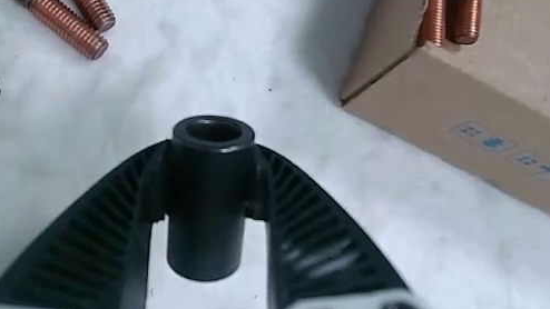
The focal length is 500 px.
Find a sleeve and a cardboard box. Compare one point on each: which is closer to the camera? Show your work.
Sleeve: at (208, 202), depth ≈ 11.4 cm
Cardboard box: at (451, 102), depth ≈ 14.3 cm
Comparison: 11.4 < 14.3
Closer: sleeve
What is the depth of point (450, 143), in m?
0.160
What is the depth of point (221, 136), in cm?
12.5
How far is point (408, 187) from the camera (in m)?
0.165
